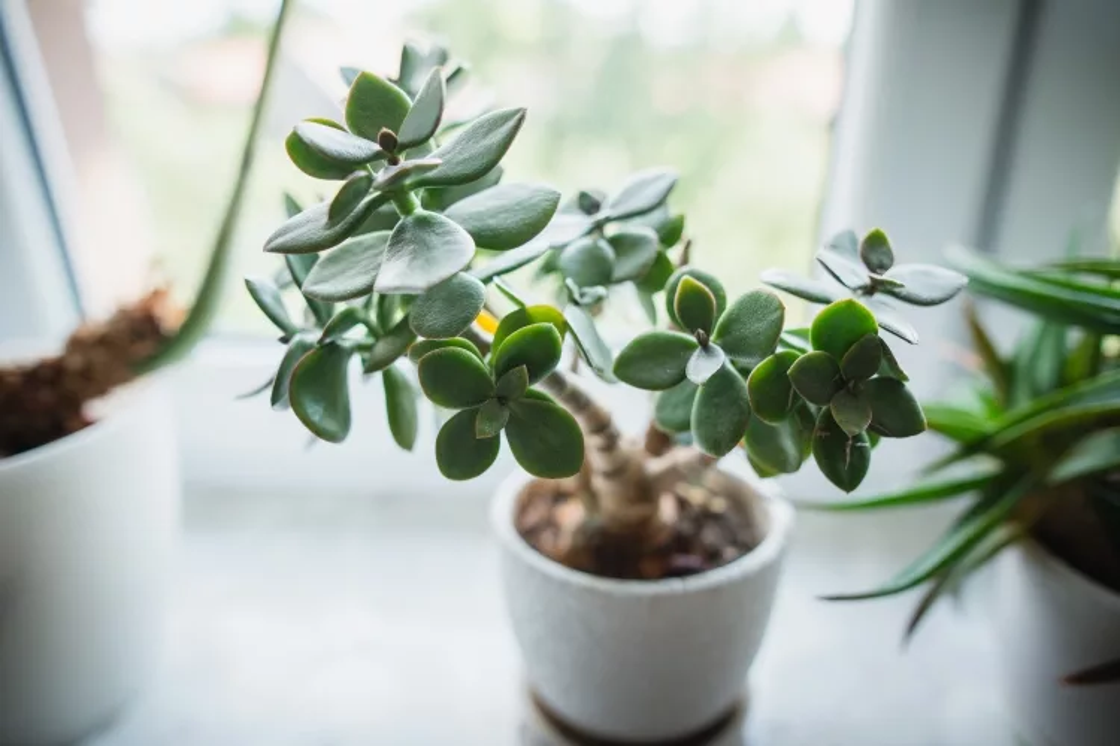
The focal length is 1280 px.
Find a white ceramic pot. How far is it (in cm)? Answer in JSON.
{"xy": [638, 634], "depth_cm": 52.5}
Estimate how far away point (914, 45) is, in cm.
64.3
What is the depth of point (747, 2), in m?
0.682
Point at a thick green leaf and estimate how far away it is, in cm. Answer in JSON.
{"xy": [318, 229], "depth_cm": 41.9}
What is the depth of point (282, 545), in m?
0.754
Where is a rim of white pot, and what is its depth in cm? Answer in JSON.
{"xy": [642, 587], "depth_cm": 52.0}
